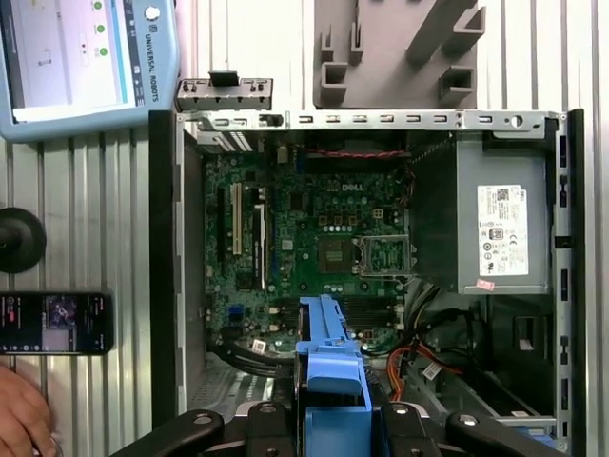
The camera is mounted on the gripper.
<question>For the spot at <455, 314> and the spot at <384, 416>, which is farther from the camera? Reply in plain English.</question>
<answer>Looks like the spot at <455, 314>.</answer>
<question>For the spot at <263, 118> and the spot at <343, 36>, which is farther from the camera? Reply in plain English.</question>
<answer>Looks like the spot at <343, 36>.</answer>
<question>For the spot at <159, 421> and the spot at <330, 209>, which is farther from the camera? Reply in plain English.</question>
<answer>Looks like the spot at <330, 209>.</answer>
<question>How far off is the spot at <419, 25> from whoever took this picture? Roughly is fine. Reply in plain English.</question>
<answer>472 millimetres.</answer>
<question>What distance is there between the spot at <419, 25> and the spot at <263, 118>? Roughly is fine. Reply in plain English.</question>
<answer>They're about 297 millimetres apart.</answer>
